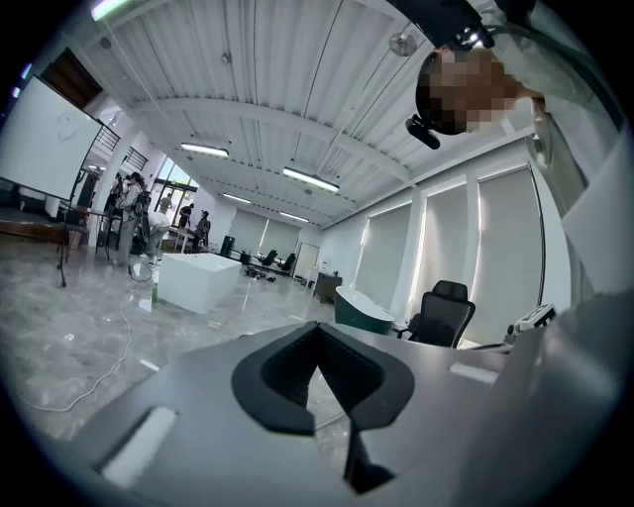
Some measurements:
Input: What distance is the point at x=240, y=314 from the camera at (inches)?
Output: I'd say 73.6 in.
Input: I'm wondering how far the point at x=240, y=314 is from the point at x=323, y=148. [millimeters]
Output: ~2993 mm
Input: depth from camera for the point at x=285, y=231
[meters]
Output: Estimated at 5.126 m.
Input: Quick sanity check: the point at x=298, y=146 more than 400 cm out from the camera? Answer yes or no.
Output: No
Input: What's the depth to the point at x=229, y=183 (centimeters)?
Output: Close to 440.6 cm.
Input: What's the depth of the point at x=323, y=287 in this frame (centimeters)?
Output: I'd estimate 403.6 cm.
